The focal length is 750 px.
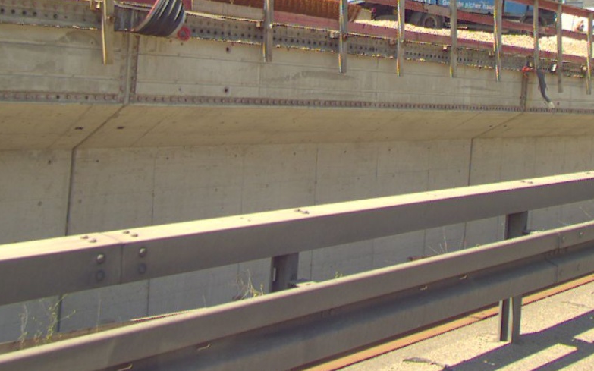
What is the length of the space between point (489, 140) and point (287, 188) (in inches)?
259

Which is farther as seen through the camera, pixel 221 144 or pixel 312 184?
pixel 312 184

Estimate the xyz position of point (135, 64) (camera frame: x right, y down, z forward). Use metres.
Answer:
(-1.99, -1.41, 9.05)

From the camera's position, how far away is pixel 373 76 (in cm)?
1244

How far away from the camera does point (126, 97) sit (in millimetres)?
9045

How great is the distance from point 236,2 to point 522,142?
9.77m

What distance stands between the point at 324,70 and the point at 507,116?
244 inches

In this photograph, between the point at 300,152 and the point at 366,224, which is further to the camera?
the point at 366,224

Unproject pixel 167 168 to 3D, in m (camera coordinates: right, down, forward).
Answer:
(-1.91, -0.23, 11.00)

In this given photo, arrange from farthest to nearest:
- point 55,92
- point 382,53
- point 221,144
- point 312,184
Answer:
point 312,184 > point 382,53 > point 221,144 > point 55,92

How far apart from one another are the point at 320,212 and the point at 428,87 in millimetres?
2901

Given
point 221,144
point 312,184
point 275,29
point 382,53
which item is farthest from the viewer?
point 312,184

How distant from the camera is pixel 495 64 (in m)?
15.1

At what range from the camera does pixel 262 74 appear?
10.6 metres

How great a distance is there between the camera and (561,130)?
19.9 meters

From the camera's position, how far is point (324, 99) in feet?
38.3

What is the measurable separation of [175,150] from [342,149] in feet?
12.5

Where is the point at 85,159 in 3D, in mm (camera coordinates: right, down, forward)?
(-2856, -331, 10014)

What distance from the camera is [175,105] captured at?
9683mm

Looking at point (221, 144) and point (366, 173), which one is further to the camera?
point (366, 173)

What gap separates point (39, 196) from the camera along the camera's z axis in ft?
31.5

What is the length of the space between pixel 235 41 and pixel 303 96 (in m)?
1.60

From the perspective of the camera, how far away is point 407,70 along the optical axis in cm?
1314
